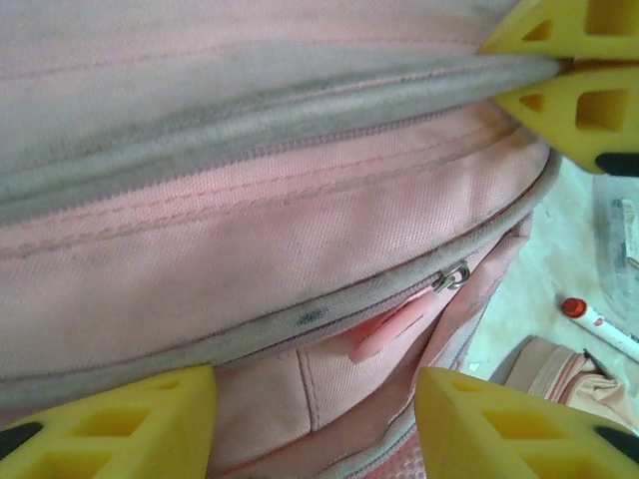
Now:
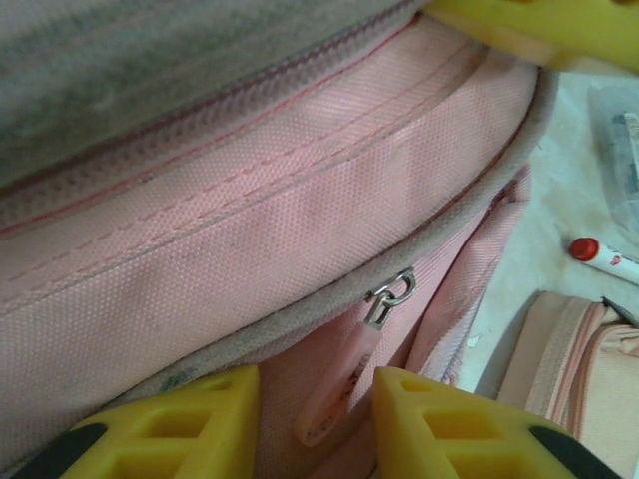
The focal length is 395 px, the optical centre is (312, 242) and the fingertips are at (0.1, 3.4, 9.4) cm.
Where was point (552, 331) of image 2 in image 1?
[540, 370]
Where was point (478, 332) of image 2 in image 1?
[478, 360]
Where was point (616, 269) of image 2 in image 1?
[598, 330]
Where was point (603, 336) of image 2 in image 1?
[581, 381]
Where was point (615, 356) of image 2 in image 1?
[587, 401]
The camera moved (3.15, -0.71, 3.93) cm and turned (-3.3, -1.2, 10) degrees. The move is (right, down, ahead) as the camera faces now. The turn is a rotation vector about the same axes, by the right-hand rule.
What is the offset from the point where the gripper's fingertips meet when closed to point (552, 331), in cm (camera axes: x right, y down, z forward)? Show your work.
Match in image 1: (540, 370)
Lens distortion: small
Corrected for the turn = (540, 370) rotated by (3.3, 1.2, -10) degrees = (565, 305)
Disparity in y = 305 - 331 = -26 px
Pixels from centre = 305 - 242 = 63 px
Depth = (focal length * move down - pixels from centre * move ahead) / disparity = (395 * (-0.71) - 63 * 3.93) / (-26) = (-280.45 - 247.59) / (-26) = -528.04 / (-26) = 20.3 cm
Right of the camera ~ 12.5 cm
Down from the camera ~ 4.6 cm
From the fingertips = (right, down, depth) - fingertips = (12.5, 4.6, 20.3) - (0.1, 3.4, 9.4) = (12.4, 1.2, 10.9) cm
Would closing now pinch that exact spot? no
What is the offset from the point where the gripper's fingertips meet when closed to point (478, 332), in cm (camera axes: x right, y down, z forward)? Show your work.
Match in image 1: (478, 360)
Lens distortion: small
Corrected for the turn = (478, 360) rotated by (3.3, 1.2, -10) degrees = (502, 306)
Disparity in y = 306 - 332 = -26 px
Pixels from centre = 306 - 242 = 64 px
Depth = (focal length * move down - pixels from centre * move ahead) / disparity = (395 * (-0.71) - 64 * 3.93) / (-26) = (-280.45 - 251.52) / (-26) = -531.97 / (-26) = 20.5 cm
Right of the camera = (x - centre x) * depth / focal length = (478 - 312) * 20.5 / 395 = 8.6 cm
Down from the camera = (y - centre y) * depth / focal length = (332 - 242) * 20.5 / 395 = 4.7 cm
From the fingertips = (right, down, depth) - fingertips = (8.6, 4.7, 20.5) - (0.1, 3.4, 9.4) = (8.5, 1.3, 11.1) cm
Would closing now pinch that exact spot? no
